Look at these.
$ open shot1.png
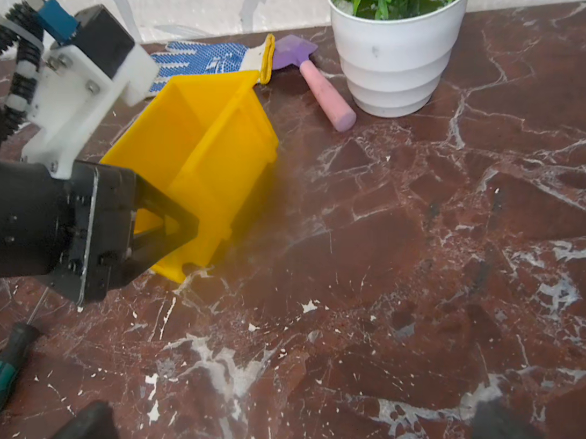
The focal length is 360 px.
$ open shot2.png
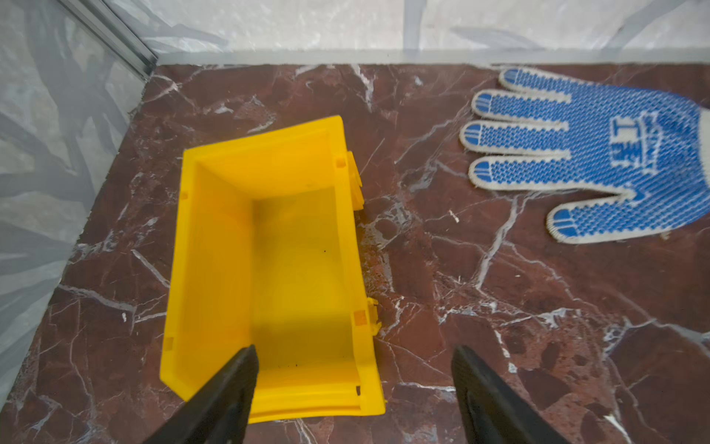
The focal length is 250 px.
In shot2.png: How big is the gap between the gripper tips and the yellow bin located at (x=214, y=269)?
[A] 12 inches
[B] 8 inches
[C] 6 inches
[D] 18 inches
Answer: [C]
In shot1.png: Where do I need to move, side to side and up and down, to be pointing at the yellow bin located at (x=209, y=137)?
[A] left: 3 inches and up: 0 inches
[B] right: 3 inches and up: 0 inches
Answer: [A]
